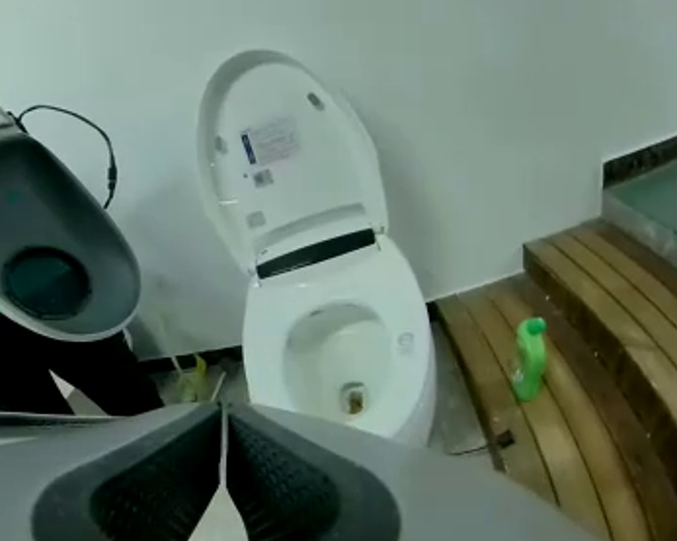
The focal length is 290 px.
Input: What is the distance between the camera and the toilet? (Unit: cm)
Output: 74.2 cm
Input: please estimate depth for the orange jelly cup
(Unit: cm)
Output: The camera can't see the orange jelly cup from here.
